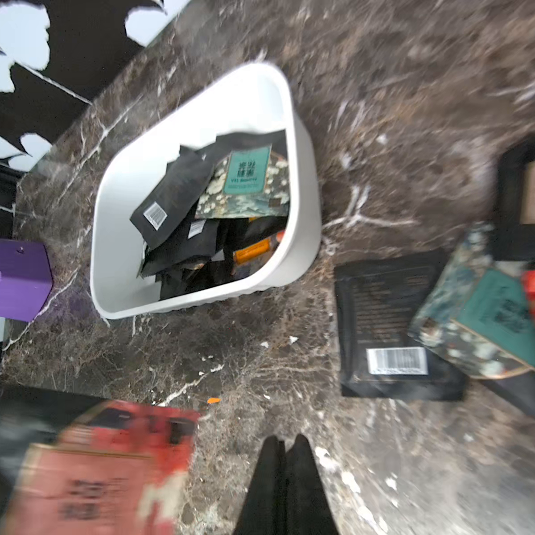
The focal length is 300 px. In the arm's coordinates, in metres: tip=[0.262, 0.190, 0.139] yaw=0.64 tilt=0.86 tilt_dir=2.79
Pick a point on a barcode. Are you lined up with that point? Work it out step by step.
Barcode: at (391, 361)
Going straight down, the gripper lands at: (386, 395)
Gap right in the picture ~ 0.005 m
Gap up in the picture ~ 0.020 m
Picture right, in the arm's axes = (cos(yaw), sin(yaw)) = (cos(0.64), sin(0.64)) = (0.802, 0.597)
Picture up, in the arm's axes = (-sin(yaw), cos(yaw)) = (-0.597, 0.802)
Move = gap right * picture right + gap up * picture up = 0.005 * (0.802, 0.597) + 0.020 * (-0.597, 0.802) = (-0.008, 0.019) m
New position = tip + move = (0.262, 0.190) + (-0.008, 0.019) = (0.254, 0.209) m
Distance to move = sqrt((-0.008)**2 + 0.019**2) = 0.021 m
Lined up (within 0.02 m)? 0.021 >= 0.02, so no
